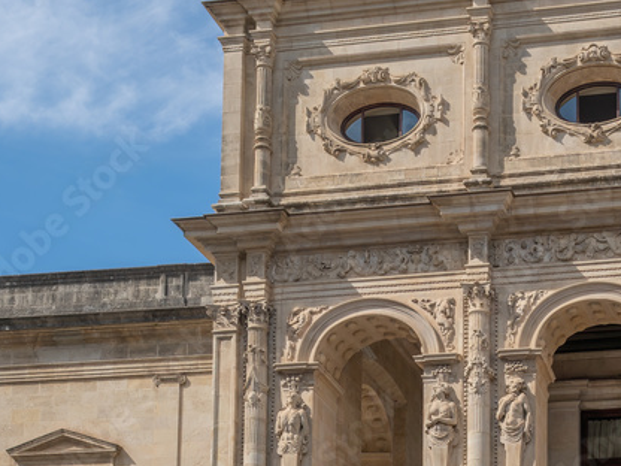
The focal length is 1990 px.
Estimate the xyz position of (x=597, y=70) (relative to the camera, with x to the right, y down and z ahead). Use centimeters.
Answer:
(464, -262, 3254)

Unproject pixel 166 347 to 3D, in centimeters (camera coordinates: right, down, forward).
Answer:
(-262, 208, 3624)

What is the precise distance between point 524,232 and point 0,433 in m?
10.9

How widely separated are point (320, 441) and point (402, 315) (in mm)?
2453

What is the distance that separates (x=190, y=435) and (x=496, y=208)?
7786 mm

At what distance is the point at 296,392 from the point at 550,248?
4607 millimetres

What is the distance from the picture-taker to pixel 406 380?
1494 inches

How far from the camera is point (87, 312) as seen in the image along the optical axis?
3634cm

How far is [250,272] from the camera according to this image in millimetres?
32533

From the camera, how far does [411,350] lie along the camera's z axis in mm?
37716

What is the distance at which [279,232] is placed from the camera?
106ft

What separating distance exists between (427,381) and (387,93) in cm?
513

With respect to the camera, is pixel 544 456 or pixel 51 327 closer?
pixel 544 456

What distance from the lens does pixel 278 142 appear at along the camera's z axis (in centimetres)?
3339

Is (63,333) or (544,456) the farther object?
(63,333)

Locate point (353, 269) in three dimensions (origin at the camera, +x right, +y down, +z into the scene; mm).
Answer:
(686, 592, 32345)

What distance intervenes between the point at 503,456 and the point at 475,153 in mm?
4901

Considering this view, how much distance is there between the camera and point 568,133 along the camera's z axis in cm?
3226

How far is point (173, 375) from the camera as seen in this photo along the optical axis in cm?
3606

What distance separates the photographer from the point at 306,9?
3383 centimetres
